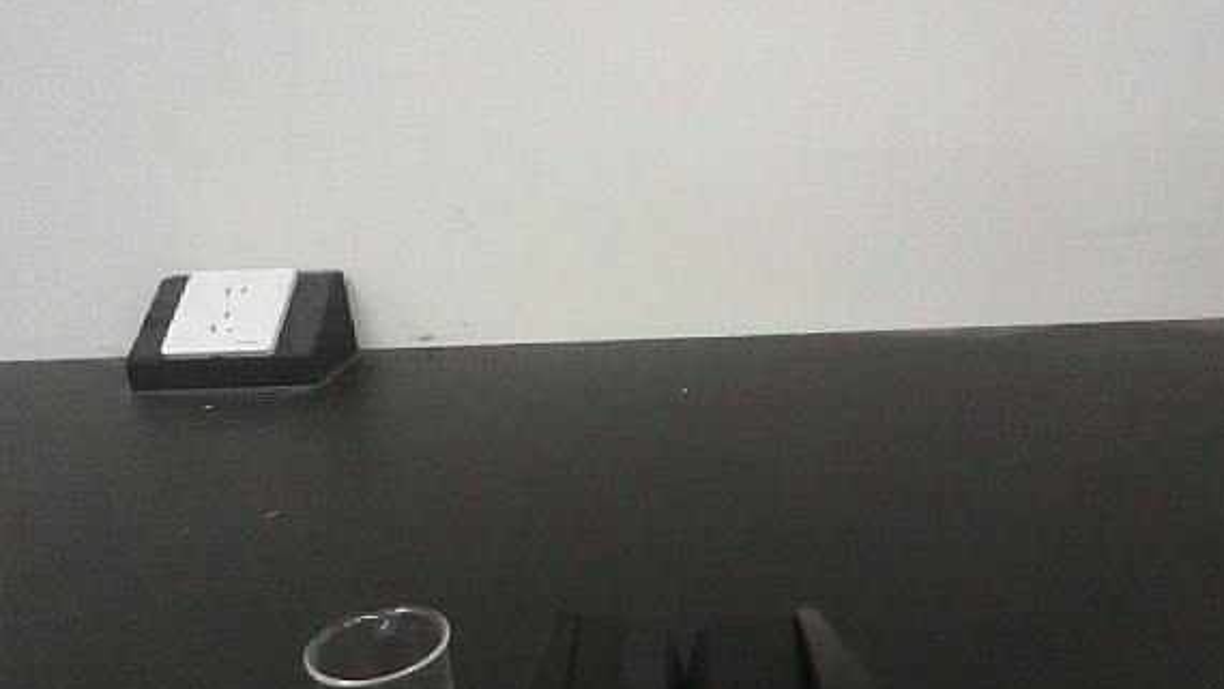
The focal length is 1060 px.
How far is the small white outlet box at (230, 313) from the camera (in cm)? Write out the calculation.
Real size: about 8.8 cm
Opposite edges: (175, 315), (287, 311)
Apparent size = sqrt((287 - 175)^2 + (315 - 311)^2) = 112 px
Distance from the camera = focal length * real size / apparent size = 1060 * 8.8 / 112 = 83.3 cm
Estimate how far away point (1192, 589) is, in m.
0.47
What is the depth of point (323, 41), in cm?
78.5
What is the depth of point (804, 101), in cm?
77.8
